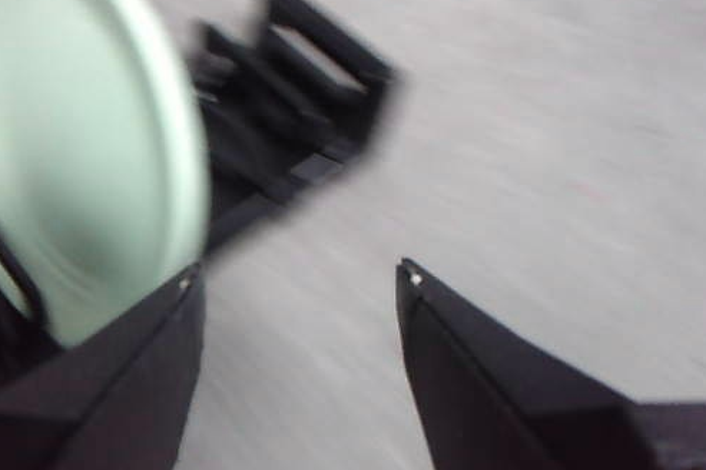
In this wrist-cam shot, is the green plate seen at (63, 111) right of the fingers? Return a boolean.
false
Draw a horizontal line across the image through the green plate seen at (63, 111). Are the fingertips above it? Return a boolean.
false
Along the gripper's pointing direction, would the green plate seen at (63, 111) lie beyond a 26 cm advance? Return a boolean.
false
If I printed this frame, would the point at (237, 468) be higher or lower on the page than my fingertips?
lower
